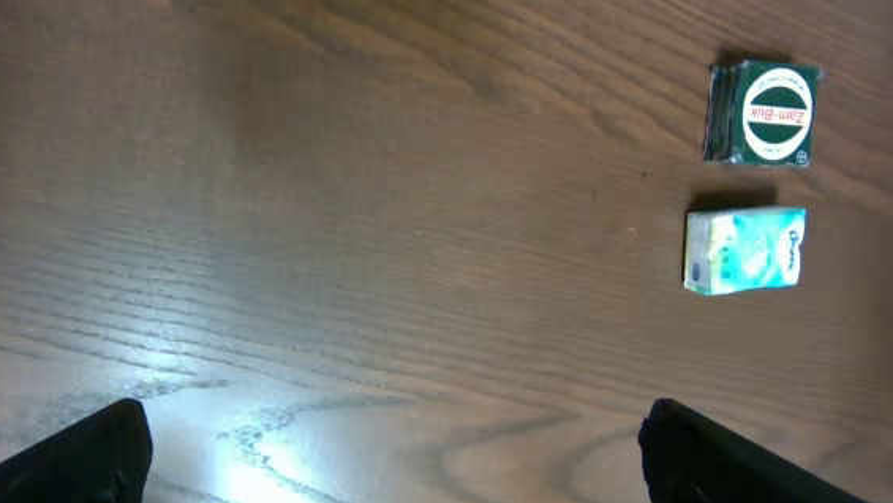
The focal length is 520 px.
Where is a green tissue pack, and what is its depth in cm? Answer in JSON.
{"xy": [743, 241], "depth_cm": 32.7}
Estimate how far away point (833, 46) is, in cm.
35.8
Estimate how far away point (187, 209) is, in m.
0.26
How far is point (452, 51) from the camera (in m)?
0.28
